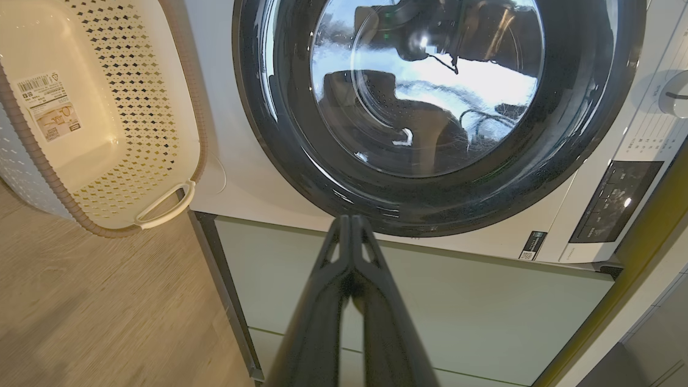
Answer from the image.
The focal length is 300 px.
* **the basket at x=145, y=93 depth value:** 18 inches.
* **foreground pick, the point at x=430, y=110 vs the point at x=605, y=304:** The point at x=430, y=110.
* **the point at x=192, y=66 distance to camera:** 18 inches.
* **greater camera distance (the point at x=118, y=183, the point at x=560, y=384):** The point at x=560, y=384.
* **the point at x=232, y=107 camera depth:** 19 inches.
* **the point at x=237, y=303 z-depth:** 33 inches.
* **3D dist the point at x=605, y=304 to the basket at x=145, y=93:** 33 inches.
